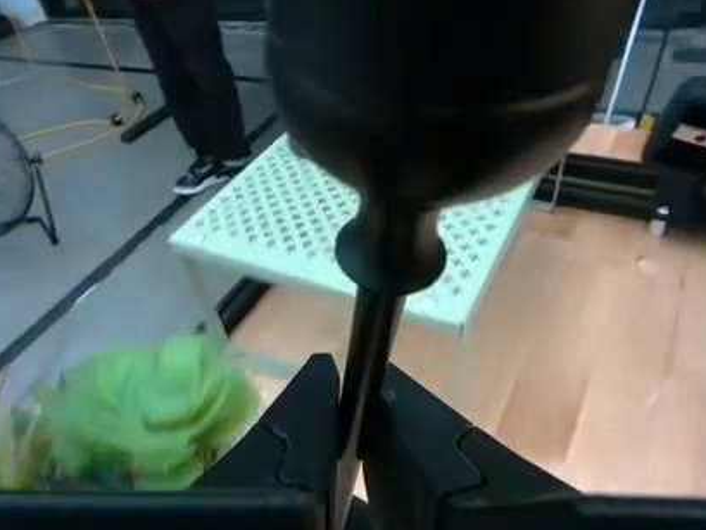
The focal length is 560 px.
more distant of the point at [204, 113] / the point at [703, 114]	The point at [204, 113].
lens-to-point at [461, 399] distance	0.430 m.
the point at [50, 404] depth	0.245 m.
